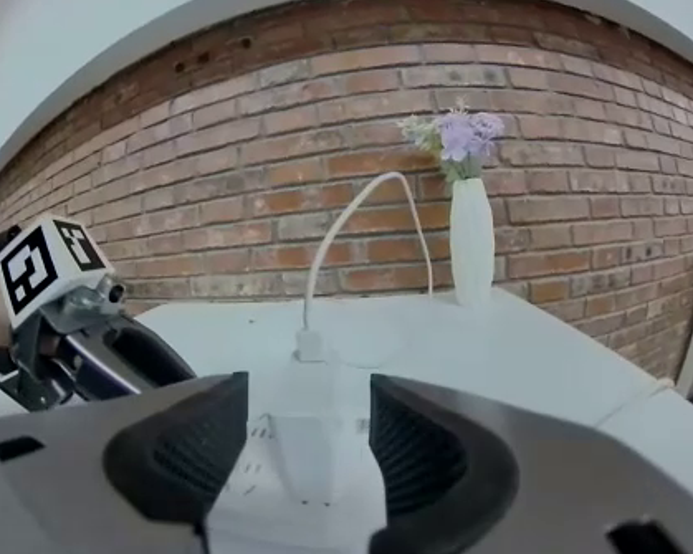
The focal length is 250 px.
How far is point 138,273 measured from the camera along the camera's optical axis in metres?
0.558

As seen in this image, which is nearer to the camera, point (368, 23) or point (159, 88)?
point (368, 23)

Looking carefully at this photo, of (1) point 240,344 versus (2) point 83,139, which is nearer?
(1) point 240,344

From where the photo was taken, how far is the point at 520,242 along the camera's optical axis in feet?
1.636

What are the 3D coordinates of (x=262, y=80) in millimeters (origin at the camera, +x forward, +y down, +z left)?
(443, -444, 176)

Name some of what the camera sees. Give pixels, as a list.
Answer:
- charger [310, 429]

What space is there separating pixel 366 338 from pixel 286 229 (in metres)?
0.289

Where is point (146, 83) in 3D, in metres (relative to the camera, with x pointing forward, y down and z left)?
(0.439, -0.542, 0.541)

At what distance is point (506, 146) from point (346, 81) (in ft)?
1.199

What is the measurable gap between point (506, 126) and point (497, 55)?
177mm

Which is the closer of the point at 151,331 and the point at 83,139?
the point at 151,331

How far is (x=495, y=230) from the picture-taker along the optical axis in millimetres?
496

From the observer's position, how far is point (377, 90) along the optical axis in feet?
1.460

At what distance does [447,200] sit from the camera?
1.606ft

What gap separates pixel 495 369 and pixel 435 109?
481 millimetres

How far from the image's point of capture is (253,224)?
1.690ft

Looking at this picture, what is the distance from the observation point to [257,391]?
0.808ft

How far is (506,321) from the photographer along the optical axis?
356 millimetres
